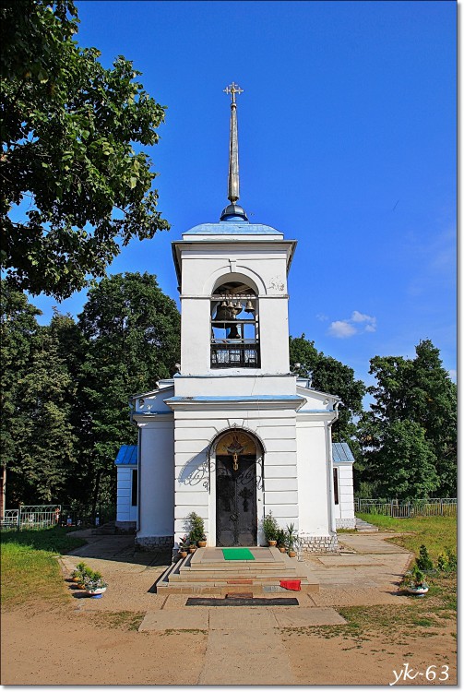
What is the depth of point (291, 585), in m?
10.422
